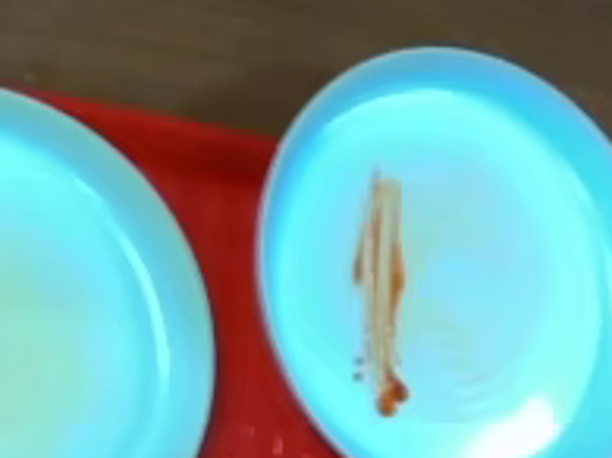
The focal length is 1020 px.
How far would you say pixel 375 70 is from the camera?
42.1 centimetres

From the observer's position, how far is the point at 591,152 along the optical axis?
46.1 centimetres

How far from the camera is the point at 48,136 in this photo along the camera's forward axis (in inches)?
14.45

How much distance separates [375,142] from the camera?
43.0 cm

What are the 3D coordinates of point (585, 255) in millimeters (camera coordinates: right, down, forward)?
(115, 12, 463)

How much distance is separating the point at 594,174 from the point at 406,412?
136 millimetres

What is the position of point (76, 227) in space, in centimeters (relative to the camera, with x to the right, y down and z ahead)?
(-8.5, -0.1, 37.1)

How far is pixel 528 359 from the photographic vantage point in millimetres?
440

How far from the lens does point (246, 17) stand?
0.45 m

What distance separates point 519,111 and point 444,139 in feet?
0.12

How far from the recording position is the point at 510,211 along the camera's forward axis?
1.493 feet

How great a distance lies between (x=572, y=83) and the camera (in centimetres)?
52.7

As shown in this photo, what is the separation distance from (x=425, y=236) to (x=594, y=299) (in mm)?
81

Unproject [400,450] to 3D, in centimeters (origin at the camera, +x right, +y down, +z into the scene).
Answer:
(3.4, 8.5, 39.8)

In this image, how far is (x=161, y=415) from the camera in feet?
1.16
